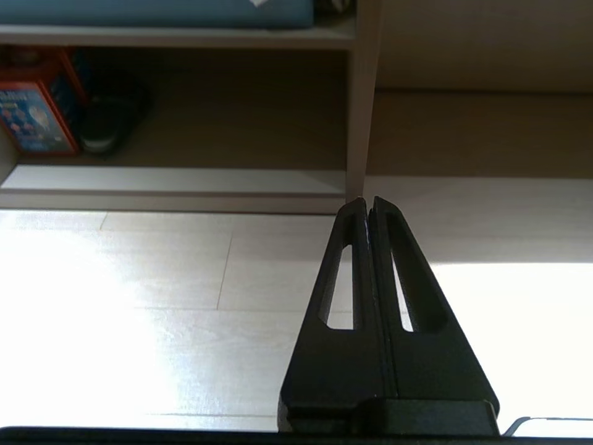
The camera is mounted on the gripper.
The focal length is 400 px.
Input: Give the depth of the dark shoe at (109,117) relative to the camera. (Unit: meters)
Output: 0.999 meters
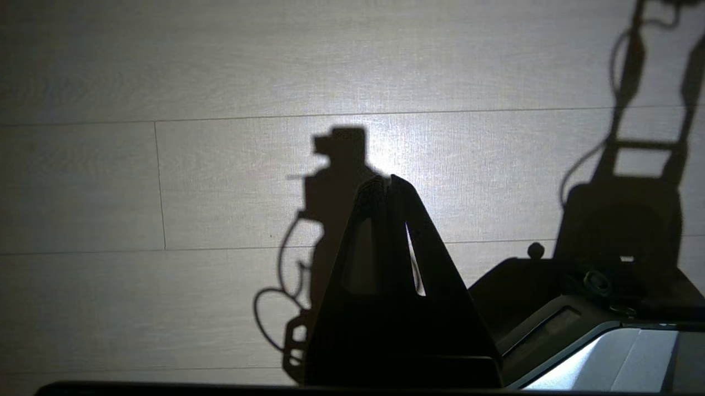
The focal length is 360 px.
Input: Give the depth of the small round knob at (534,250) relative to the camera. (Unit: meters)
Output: 0.555 meters
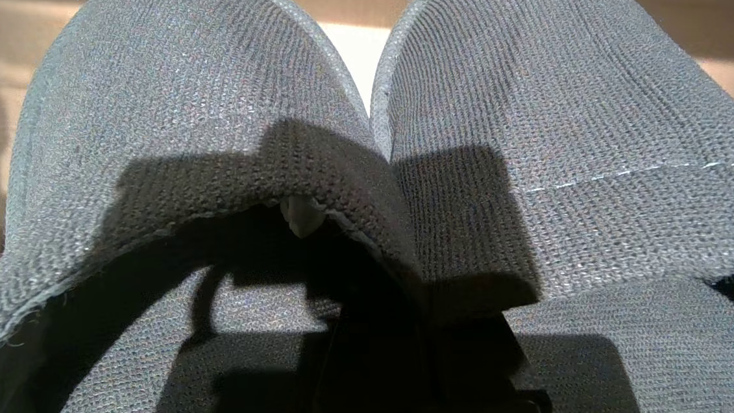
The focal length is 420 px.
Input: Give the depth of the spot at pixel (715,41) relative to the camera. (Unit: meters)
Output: 0.566 meters
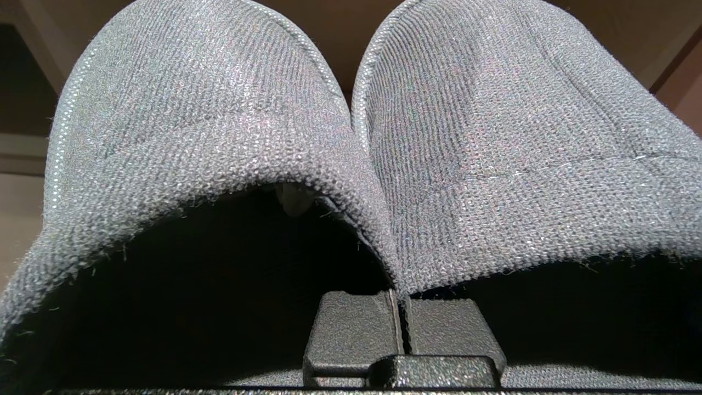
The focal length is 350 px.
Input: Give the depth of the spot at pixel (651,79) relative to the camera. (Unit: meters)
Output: 0.677 meters
